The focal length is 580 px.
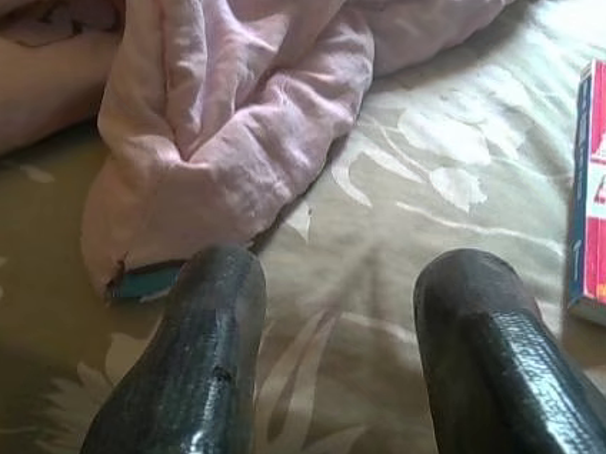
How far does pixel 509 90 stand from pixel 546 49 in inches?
2.80

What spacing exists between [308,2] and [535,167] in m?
0.144

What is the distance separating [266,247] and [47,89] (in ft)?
0.378

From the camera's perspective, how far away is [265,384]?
22.9 centimetres

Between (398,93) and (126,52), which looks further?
(398,93)

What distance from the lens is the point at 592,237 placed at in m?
0.258

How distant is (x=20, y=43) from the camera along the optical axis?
25.3 centimetres

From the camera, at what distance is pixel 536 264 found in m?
0.260

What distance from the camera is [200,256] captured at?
0.100 meters

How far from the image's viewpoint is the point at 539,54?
38.8cm

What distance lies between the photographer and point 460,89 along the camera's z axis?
343 millimetres

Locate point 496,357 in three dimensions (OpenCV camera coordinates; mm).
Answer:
(22, 15, 66)

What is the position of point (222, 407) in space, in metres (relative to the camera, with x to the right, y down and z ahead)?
(-0.009, 0.019, 0.061)

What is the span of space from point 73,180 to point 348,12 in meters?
0.162

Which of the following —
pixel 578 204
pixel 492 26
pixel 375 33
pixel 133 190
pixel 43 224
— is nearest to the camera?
pixel 133 190

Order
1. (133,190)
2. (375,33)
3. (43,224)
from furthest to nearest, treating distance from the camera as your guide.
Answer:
(375,33) > (43,224) > (133,190)

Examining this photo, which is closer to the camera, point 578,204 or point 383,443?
point 383,443

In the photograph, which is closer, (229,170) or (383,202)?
(229,170)

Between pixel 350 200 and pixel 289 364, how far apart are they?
82 mm

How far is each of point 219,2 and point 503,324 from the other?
213 millimetres

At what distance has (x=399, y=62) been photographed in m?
0.331

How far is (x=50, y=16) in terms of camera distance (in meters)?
0.267

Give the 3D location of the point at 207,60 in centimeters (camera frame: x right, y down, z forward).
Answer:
(-3.8, -6.6, 23.1)
